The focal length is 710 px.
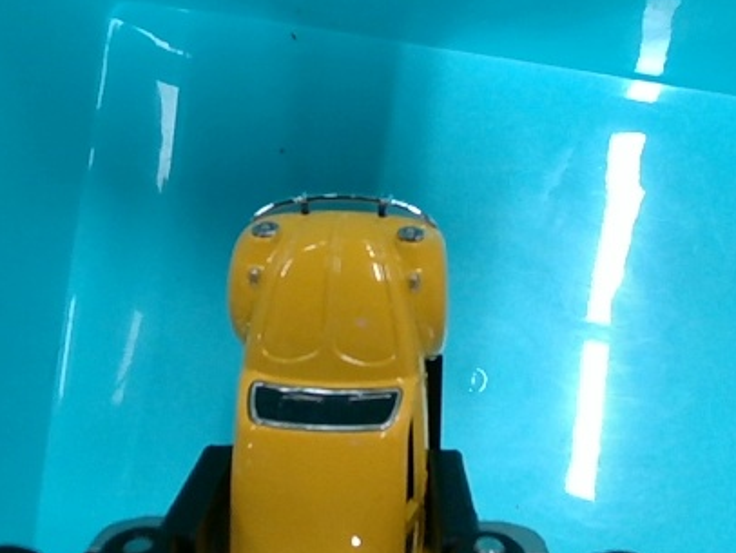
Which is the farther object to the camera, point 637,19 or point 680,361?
point 680,361

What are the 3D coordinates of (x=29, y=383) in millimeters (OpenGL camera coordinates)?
(-117, -37, -246)

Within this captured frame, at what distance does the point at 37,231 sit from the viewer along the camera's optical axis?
23.0 centimetres

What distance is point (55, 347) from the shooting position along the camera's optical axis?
25.5cm

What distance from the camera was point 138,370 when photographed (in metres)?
0.255

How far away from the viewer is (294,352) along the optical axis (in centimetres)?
13.9

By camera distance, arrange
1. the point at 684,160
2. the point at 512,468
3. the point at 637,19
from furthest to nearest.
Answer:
the point at 512,468
the point at 684,160
the point at 637,19

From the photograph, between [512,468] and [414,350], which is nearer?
[414,350]

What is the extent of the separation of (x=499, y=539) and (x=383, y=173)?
14.0 centimetres

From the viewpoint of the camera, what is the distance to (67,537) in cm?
26.8

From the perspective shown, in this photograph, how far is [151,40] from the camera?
0.237m

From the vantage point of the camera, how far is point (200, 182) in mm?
243

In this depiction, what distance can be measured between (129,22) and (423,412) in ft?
0.575

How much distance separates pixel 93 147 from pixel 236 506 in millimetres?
157

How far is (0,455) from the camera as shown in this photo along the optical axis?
23.8 centimetres

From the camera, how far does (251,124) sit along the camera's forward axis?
0.781ft

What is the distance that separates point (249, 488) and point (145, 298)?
132 mm

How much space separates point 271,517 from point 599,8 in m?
0.130

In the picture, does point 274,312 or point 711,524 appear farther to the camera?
point 711,524

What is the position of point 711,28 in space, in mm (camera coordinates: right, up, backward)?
(78, 56, -154)

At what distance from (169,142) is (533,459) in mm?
167

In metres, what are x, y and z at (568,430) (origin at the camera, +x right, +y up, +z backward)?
(0.068, -0.052, -0.242)

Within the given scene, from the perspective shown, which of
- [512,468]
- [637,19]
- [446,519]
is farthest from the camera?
[512,468]
